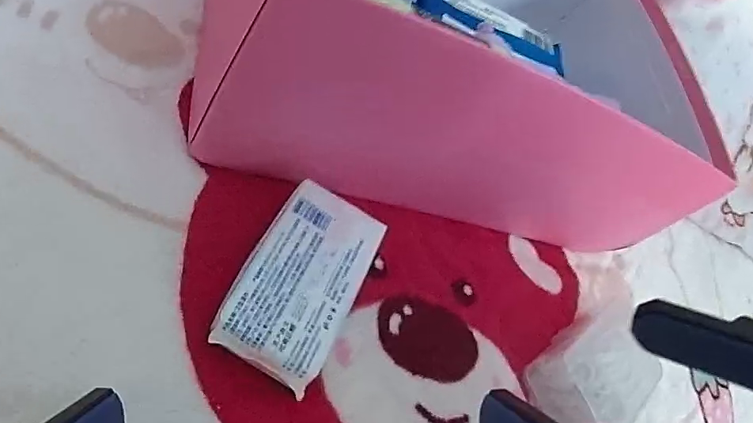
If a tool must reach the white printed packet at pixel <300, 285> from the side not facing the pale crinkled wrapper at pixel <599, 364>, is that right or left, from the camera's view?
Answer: left
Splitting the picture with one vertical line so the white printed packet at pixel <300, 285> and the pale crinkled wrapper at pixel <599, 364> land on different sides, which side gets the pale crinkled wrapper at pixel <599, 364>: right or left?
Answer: right
